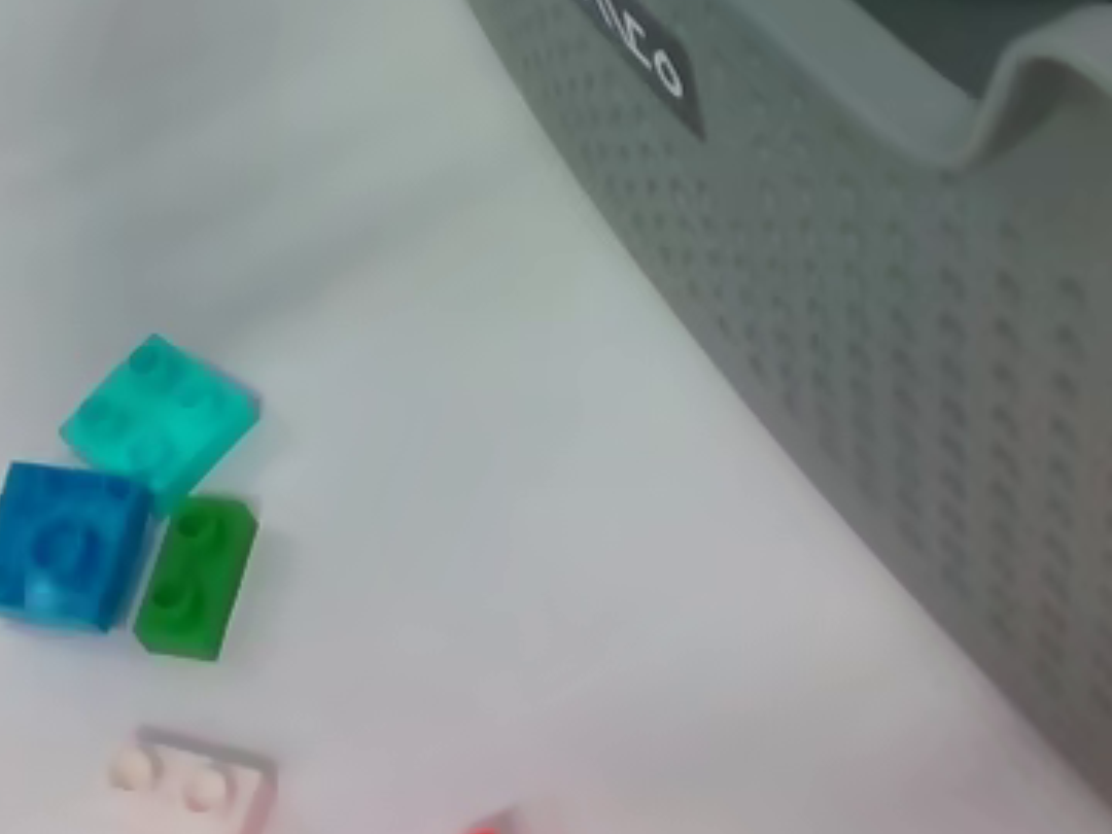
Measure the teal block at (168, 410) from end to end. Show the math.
Real span ≈ 3.0 cm
Edge pixels: (112, 472), (209, 368)
Apparent span = √((209 − 112)² + (472 − 368)²) = 142 px
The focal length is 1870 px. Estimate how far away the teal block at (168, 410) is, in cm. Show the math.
Depth = focal length × real span ÷ apparent span = 1870 × 3.0 ÷ 142 = 39.5 cm
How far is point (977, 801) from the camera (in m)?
0.318
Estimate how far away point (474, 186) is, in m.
0.430
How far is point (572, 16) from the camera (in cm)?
34.3
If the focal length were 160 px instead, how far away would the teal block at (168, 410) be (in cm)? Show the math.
Depth = focal length × real span ÷ apparent span = 160 × 3.0 ÷ 142 = 3.4 cm
